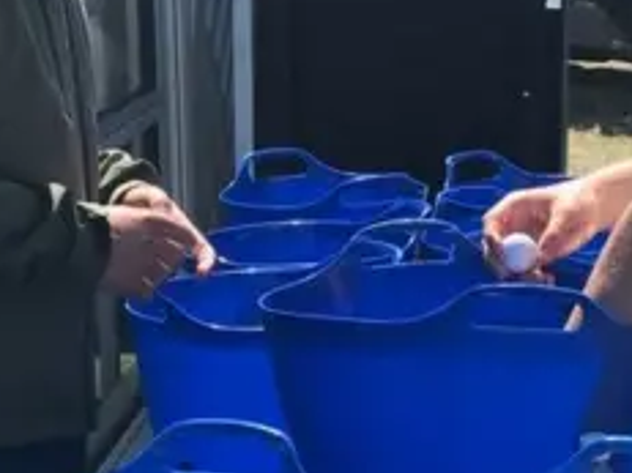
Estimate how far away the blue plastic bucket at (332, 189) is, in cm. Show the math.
Opposite edges: (221, 191), (427, 194)
Actual span: about 37.6 cm
Span in the image = sqrt((427 - 221)^2 + (194 - 191)^2) = 206 px
Focal length: about 1670 px
Distance from the camera = focal length * actual span / span in the image = 1670 * 37.6 / 206 = 304.8 cm
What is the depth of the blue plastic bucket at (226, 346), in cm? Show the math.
Opposite edges: (352, 228), (154, 433)
Actual span: about 34.6 cm
Span in the image = sqrt((352 - 154)^2 + (433 - 228)^2) = 285 px
Distance from the camera = focal length * actual span / span in the image = 1670 * 34.6 / 285 = 202.7 cm
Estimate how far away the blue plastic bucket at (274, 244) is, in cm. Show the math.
Opposite edges: (208, 238), (351, 238)
Actual span: about 22.8 cm
Span in the image = 351 - 208 = 143 px
Distance from the camera = focal length * actual span / span in the image = 1670 * 22.8 / 143 = 266.3 cm
